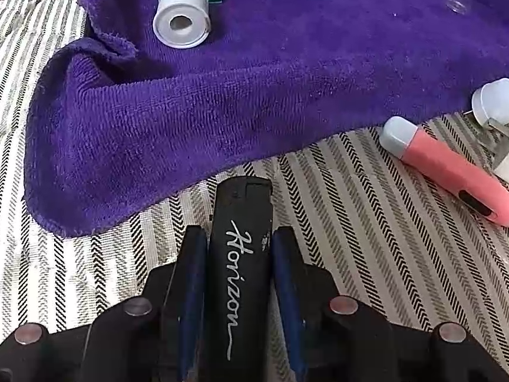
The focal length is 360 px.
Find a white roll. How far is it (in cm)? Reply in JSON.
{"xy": [182, 19], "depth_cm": 18.1}
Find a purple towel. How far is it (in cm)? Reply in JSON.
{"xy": [323, 43], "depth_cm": 19.8}
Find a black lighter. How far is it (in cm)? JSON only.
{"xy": [237, 256], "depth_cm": 11.0}
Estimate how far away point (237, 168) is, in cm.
14.7
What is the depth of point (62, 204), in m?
0.118
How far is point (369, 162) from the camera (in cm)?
15.2
